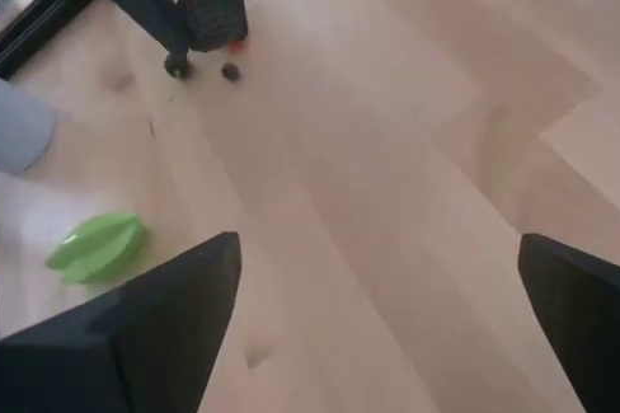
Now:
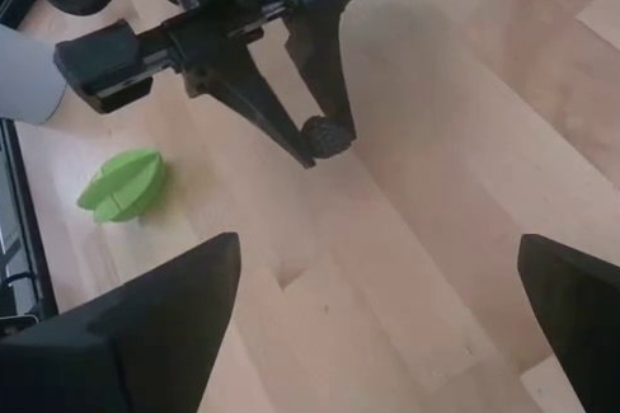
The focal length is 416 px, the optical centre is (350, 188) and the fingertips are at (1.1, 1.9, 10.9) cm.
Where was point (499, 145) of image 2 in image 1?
[467, 243]
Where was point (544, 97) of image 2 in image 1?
[509, 204]
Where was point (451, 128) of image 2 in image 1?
[423, 222]
